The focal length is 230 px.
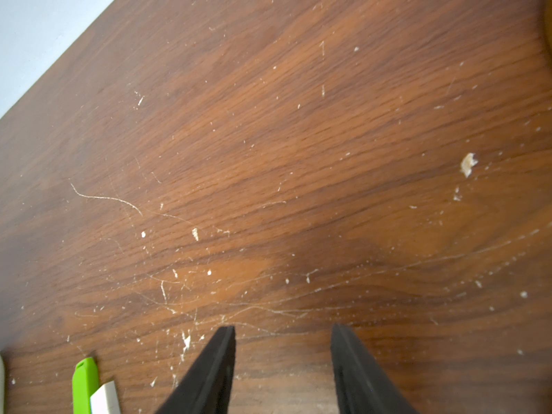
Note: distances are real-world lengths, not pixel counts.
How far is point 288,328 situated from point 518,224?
0.113 metres

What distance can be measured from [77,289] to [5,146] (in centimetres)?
40.5

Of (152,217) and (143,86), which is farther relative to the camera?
(143,86)

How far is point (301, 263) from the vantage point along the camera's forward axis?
0.133m

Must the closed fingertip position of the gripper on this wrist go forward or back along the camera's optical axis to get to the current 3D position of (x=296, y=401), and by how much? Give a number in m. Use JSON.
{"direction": "forward", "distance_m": 0.024}

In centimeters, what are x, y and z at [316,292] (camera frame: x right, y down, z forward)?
(2.2, 4.3, 12.6)

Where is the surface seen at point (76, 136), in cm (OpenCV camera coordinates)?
(-25.9, -8.5, 29.6)

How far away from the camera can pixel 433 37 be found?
0.425ft

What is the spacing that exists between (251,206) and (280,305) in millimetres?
61

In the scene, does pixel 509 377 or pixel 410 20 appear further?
pixel 410 20

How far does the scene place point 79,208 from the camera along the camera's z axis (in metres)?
0.254

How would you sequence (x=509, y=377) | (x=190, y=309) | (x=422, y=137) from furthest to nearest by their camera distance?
1. (x=190, y=309)
2. (x=422, y=137)
3. (x=509, y=377)

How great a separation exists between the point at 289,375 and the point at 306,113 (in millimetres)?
144

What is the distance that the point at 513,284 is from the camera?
0.095 m

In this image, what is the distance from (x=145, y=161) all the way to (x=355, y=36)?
19.9cm

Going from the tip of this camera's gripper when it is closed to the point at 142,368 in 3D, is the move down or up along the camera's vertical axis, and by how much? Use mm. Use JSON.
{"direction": "down", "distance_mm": 58}

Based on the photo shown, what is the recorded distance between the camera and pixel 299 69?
164 mm

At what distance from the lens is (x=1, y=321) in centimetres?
27.5

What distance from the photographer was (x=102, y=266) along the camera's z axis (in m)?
0.213

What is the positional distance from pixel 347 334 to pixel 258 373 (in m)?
0.072

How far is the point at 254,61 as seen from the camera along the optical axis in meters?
0.185

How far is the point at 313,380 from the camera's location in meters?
0.117

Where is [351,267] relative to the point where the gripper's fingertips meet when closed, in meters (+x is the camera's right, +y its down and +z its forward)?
(0.036, -0.022, 0.027)

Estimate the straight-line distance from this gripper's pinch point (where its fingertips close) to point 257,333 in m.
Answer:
0.046

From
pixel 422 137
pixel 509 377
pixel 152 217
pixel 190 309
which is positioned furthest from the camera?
pixel 152 217

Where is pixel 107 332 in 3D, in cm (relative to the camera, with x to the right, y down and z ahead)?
(-14.1, 9.8, 19.1)

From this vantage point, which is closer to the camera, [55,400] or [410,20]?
[410,20]
